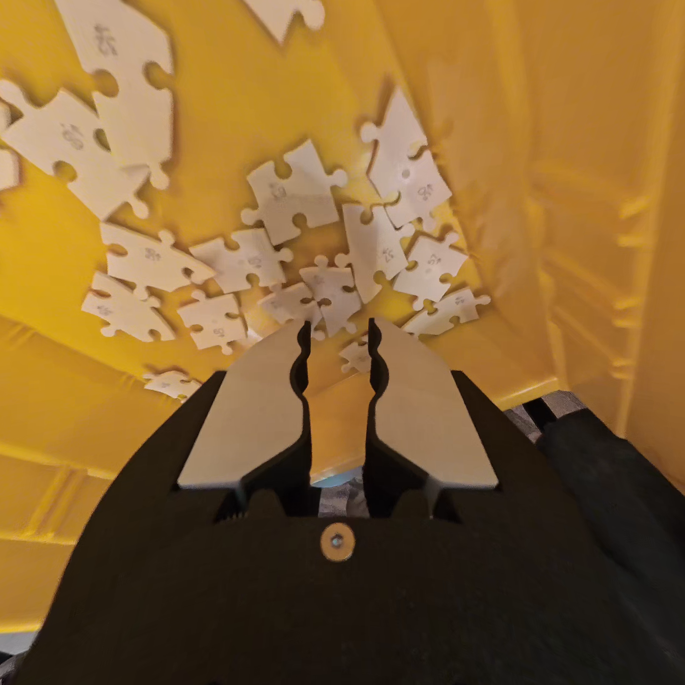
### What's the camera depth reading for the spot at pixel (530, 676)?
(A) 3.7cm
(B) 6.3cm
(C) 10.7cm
A

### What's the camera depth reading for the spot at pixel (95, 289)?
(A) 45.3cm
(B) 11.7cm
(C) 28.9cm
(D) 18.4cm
B

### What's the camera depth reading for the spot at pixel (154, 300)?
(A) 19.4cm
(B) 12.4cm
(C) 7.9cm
B

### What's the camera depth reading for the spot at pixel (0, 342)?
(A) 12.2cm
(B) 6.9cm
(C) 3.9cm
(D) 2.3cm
A

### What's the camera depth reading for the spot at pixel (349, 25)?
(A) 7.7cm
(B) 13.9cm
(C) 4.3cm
A

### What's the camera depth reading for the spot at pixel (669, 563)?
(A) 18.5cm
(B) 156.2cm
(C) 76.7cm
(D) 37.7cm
A

